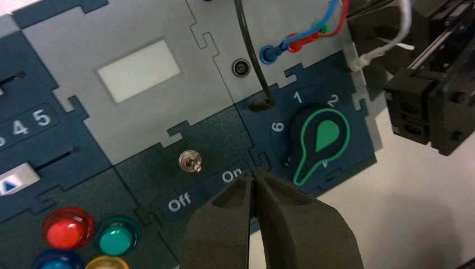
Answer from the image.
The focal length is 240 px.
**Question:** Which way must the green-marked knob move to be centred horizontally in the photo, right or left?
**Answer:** left

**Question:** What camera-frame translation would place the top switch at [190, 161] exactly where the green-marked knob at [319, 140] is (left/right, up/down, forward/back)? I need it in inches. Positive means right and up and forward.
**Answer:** (+3.8, +0.6, -0.1)

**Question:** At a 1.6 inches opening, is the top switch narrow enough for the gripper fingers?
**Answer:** Yes

